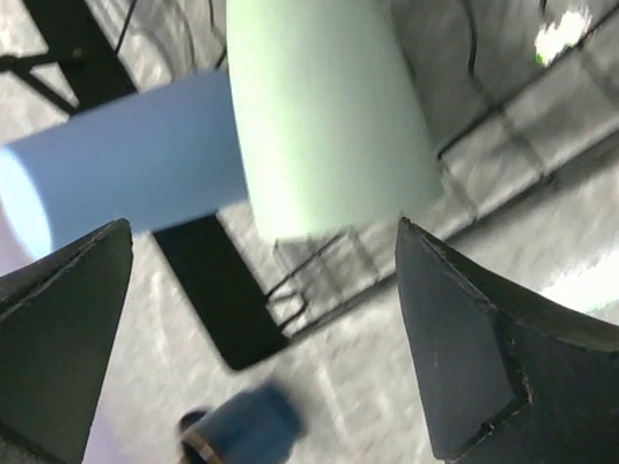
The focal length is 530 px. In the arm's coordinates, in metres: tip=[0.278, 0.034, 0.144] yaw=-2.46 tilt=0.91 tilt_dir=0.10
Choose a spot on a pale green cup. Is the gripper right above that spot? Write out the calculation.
Pale green cup: pixel (336, 146)
Where the gripper would land: (374, 178)
Error right in the picture ≈ -0.012 m
Error up in the picture ≈ 0.010 m
Picture right, in the arm's axes = (cos(yaw), sin(yaw)) = (cos(-2.46), sin(-2.46)) = (-0.777, -0.630)
Picture up, in the arm's axes = (-sin(yaw), cos(yaw)) = (0.630, -0.777)
Move = error right × picture right + error up × picture up = -0.012 × (-0.777, -0.630) + 0.010 × (0.630, -0.777) = (0.016, 0.000) m
Target = tip + move = (0.278, 0.034) + (0.016, 0.000) = (0.294, 0.034) m
Distance to move = √(0.016² + 0.000²) = 0.016 m
Lined up (within 0.02 m)? 0.016 < 0.02, so yes
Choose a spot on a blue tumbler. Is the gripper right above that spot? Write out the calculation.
Blue tumbler: pixel (152, 157)
Where the gripper would land: (374, 178)
Error right in the picture ≈ -0.127 m
Error up in the picture ≈ -0.026 m, after correcting for the viewing angle (in raw pixels, the point is above the landing spot)
Picture right, in the arm's axes = (cos(yaw), sin(yaw)) = (cos(-2.46), sin(-2.46)) = (-0.777, -0.630)
Picture up, in the arm's axes = (-sin(yaw), cos(yaw)) = (0.630, -0.777)
Move = error right × picture right + error up × picture up = -0.127 × (-0.777, -0.630) + (-0.026) × (0.630, -0.777) = (0.082, 0.100) m
Target = tip + move = (0.278, 0.034) + (0.082, 0.100) = (0.360, 0.134) m
Distance to move = √(0.082² + 0.100²) = 0.129 m
Lined up (within 0.02 m)? 0.129 ≥ 0.02, so no
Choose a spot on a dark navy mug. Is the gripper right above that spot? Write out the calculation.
Dark navy mug: pixel (235, 444)
Where the gripper would land: (374, 178)
Error right in the picture ≈ -0.119 m
Error up in the picture ≈ -0.261 m
Picture right, in the arm's axes = (cos(yaw), sin(yaw)) = (cos(-2.46), sin(-2.46)) = (-0.777, -0.630)
Picture up, in the arm's axes = (-sin(yaw), cos(yaw)) = (0.630, -0.777)
Move = error right × picture right + error up × picture up = -0.119 × (-0.777, -0.630) + (-0.261) × (0.630, -0.777) = (-0.072, 0.278) m
Target = tip + move = (0.278, 0.034) + (-0.072, 0.278) = (0.206, 0.312) m
Distance to move = √((-0.072)² + 0.278²) = 0.287 m
Lined up (within 0.02 m)? 0.287 ≥ 0.02, so no
